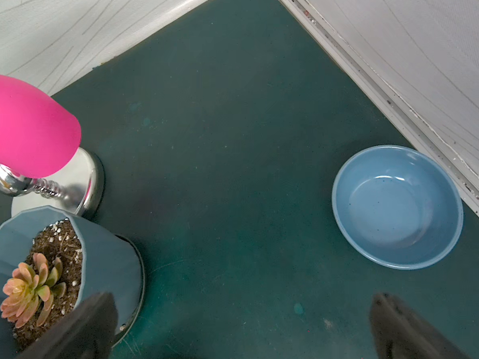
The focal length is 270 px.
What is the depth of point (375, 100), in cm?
37.1
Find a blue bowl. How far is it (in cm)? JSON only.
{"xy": [398, 211], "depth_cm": 30.6}
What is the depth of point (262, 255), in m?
0.330
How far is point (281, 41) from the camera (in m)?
0.451
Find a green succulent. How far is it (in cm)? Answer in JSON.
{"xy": [31, 286], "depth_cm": 26.4}
